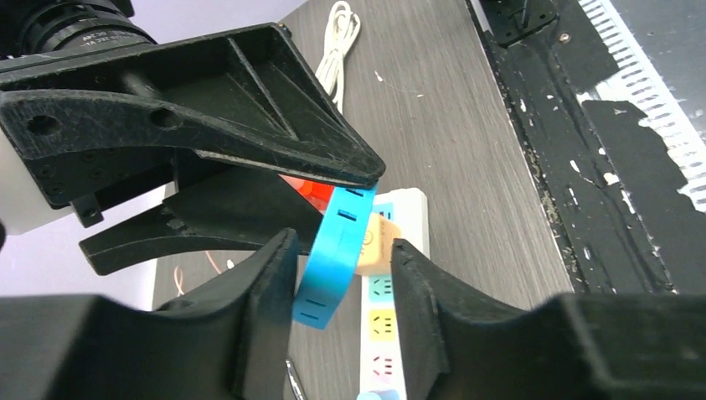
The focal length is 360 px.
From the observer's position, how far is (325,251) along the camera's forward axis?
0.122 m

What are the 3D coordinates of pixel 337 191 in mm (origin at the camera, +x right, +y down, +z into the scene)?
(-6, -3, 138)

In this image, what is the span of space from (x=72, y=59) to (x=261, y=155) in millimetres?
64

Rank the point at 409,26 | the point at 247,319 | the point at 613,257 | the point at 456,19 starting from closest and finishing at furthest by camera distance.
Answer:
the point at 247,319, the point at 613,257, the point at 456,19, the point at 409,26

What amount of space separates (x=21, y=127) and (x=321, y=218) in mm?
126

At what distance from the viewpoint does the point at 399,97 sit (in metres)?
0.524

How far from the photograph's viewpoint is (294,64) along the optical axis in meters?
0.154

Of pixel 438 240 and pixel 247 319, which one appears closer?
pixel 247 319

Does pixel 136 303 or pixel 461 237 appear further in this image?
pixel 136 303

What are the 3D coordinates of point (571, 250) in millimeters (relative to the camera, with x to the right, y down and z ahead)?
(212, 49, 349)

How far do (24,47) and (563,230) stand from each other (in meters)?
0.421

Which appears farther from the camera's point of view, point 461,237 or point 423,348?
point 461,237

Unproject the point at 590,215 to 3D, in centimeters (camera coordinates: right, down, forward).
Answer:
(23.1, 1.5, 35.0)

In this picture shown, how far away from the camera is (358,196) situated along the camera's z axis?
0.458ft

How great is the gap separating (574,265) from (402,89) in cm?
32.0

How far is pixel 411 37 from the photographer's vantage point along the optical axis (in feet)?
1.800

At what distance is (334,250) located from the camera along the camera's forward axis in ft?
0.403

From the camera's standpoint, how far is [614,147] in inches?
13.94

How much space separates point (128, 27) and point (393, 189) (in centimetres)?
35.8

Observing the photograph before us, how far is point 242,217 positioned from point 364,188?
75mm

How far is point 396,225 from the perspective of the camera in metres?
0.416

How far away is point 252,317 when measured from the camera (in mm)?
77

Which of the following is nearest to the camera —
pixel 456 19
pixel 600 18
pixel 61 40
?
pixel 61 40
